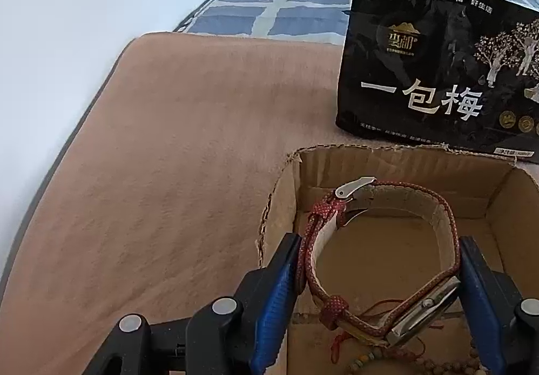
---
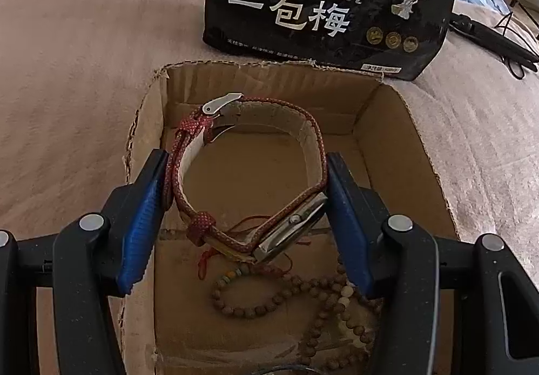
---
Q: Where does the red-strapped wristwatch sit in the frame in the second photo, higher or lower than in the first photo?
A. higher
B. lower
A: A
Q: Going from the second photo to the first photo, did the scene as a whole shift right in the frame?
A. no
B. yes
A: B
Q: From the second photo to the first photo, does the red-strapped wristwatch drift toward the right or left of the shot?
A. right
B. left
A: A
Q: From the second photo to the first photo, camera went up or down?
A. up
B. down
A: A
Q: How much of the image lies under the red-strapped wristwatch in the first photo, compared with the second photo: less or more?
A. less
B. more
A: A
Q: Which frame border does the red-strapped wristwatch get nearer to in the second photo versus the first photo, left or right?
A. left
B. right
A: A
